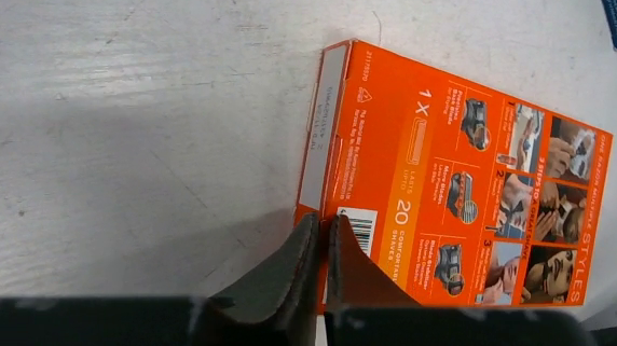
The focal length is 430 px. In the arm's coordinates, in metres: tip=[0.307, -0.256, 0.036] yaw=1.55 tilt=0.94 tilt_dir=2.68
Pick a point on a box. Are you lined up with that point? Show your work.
Box: pixel (468, 188)
Spot straight below the gripper: (300, 213)
Error right in the picture ≈ 0.068 m
Error up in the picture ≈ 0.009 m
Picture right, in the arm's axes = (cos(yaw), sin(yaw)) = (cos(1.55), sin(1.55)) = (0.021, 1.000)
Picture up, in the arm's axes = (-sin(yaw), cos(yaw)) = (-1.000, 0.021)
Move = error right * picture right + error up * picture up = 0.068 * (0.021, 1.000) + 0.009 * (-1.000, 0.021) = (-0.008, 0.068) m
Goal = tip + move = (0.307, -0.256) + (-0.008, 0.068) = (0.299, -0.188) m
Length of the move = sqrt((-0.008)^2 + 0.068^2) = 0.068 m
Lined up (within 0.02 m)? 0.068 >= 0.02, so no
